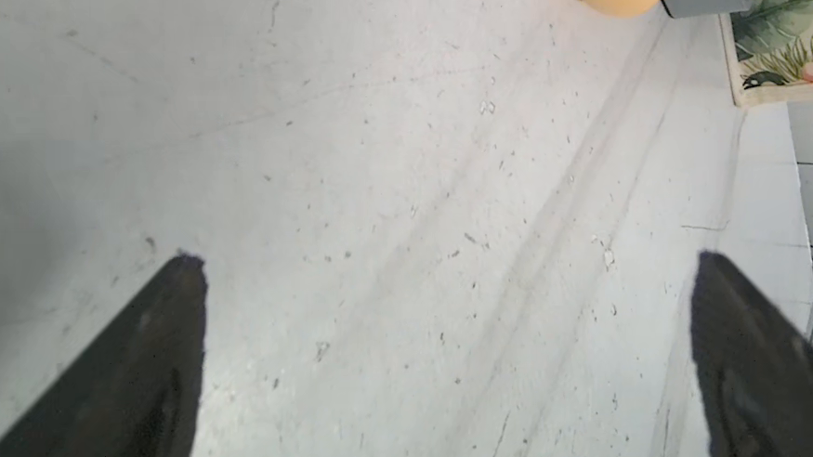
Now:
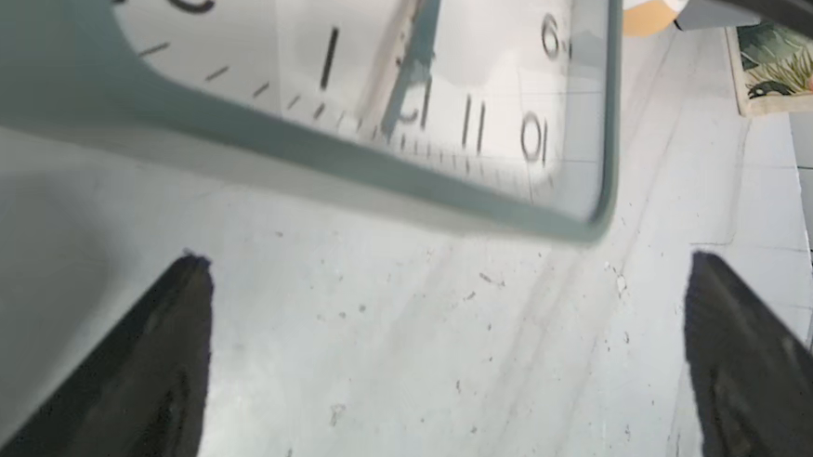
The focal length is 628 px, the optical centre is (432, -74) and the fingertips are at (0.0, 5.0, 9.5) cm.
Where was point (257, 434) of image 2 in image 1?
[245, 359]
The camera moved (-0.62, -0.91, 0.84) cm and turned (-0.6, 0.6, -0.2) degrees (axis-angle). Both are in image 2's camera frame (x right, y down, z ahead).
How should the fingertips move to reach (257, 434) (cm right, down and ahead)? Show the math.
In image 1: (245, 359)
Lens distortion: small
Without the rotation = (245, 359) rotated by (0.6, -0.6, 0.2) degrees = (238, 350)
Shift in y = 350 - 434 = -84 px
Pixels from centre = 350 - (-74) = 424 px
Depth = (focal length * move down - pixels from centre * move ahead) / shift = (628 * (-0.91) - 424 * 0.84) / (-84) = (-571.48 - 356.16) / (-84) = -927.64 / (-84) = 11.0 cm
Right of the camera ~ -3.1 cm
Down from the camera ~ 8.4 cm
Offset = (right, down, depth) - fingertips = (-3.1, 8.4, 11.0) - (0.0, 5.0, 9.5) = (-3.1, 3.4, 1.5) cm
Is that point where the fingertips would close? no
